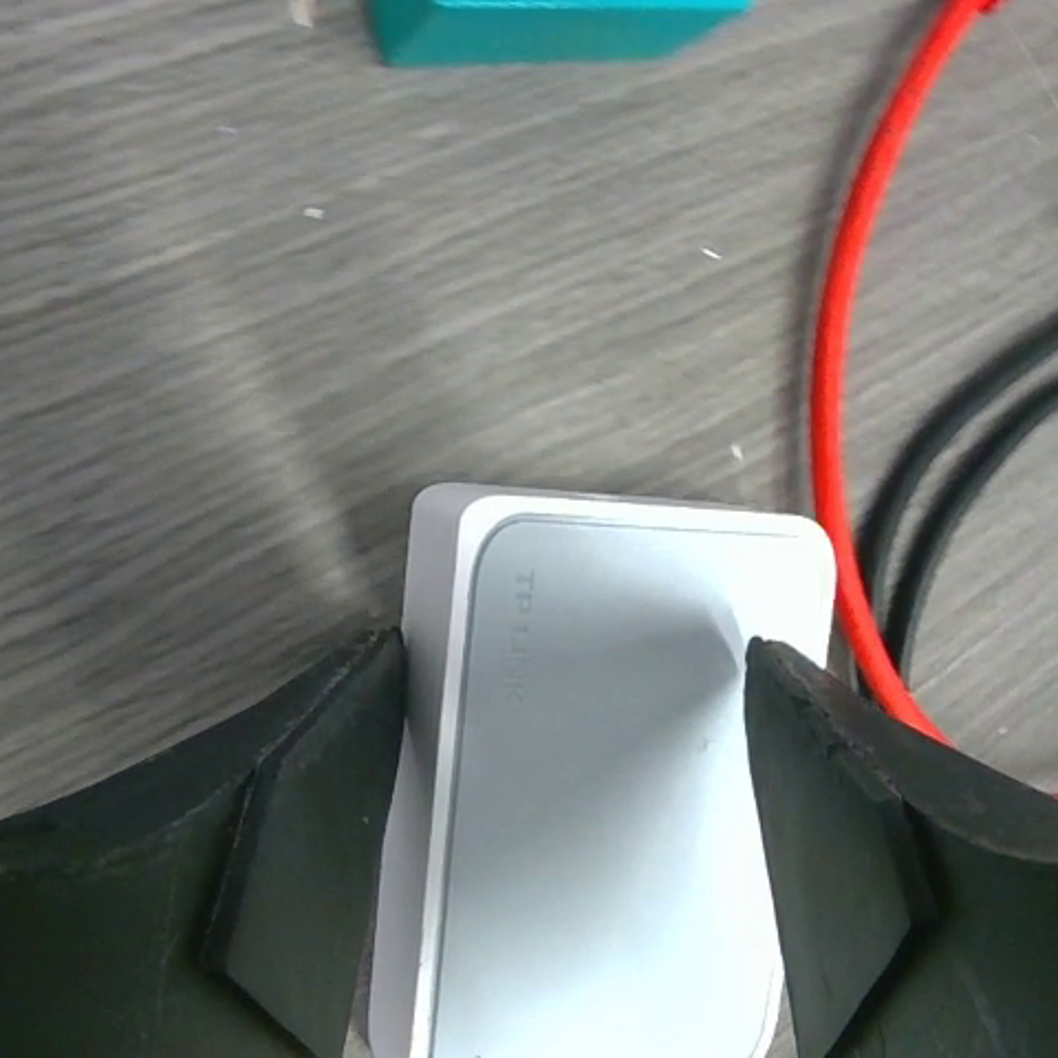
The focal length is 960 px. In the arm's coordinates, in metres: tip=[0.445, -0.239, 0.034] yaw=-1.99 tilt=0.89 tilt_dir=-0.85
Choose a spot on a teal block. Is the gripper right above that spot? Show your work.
Teal block: pixel (609, 42)
Going straight down, the gripper lands at: (569, 649)
Gap right in the image ≈ 0.007 m
Gap up in the image ≈ 0.094 m
Image right, in the arm's axes = (cos(yaw), sin(yaw)) = (cos(-1.99), sin(-1.99)) = (-0.407, -0.913)
Image up, in the arm's axes = (-sin(yaw), cos(yaw)) = (0.913, -0.407)
Move = gap right × image right + gap up × image up = 0.007 × (-0.407, -0.913) + 0.094 × (0.913, -0.407) = (0.083, -0.045) m
New position = tip + move = (0.445, -0.239) + (0.083, -0.045) = (0.528, -0.284) m
Distance to move = √(0.083² + (-0.045)²) = 0.094 m
Lined up (within 0.02 m)? 0.094 ≥ 0.02, so no
